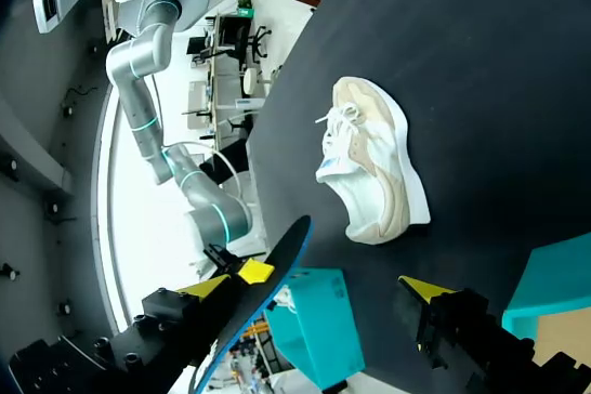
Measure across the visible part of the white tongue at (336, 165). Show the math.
Real size ≈ 5.1 cm
Edge pixels: (316, 171), (353, 161)
Apparent size = √((353 − 316)² + (171 − 161)²) = 38 px
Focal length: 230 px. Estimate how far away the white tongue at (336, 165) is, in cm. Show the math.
Distance from the camera = focal length × real size / apparent size = 230 × 5.1 / 38 = 30.9 cm
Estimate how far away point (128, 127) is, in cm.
269.5
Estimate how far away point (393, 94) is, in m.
0.335
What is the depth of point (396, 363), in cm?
37.7
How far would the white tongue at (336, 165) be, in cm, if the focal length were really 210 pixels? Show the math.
Distance from the camera = focal length × real size / apparent size = 210 × 5.1 / 38 = 28.2 cm
